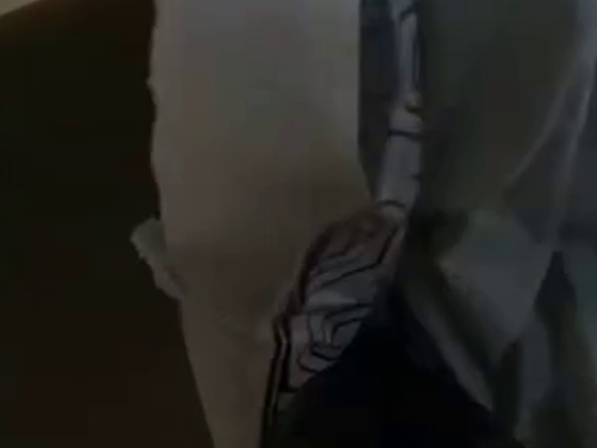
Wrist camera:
| point column 294, row 431 distance to camera | 3 inches |
| point column 318, row 339 distance to camera | 4 inches |
| point column 60, row 445 distance to camera | 6 inches |
| point column 191, row 18 distance to camera | 3 inches |
| point column 423, row 56 distance to camera | 4 inches |
| point column 546, row 46 distance to camera | 4 inches |
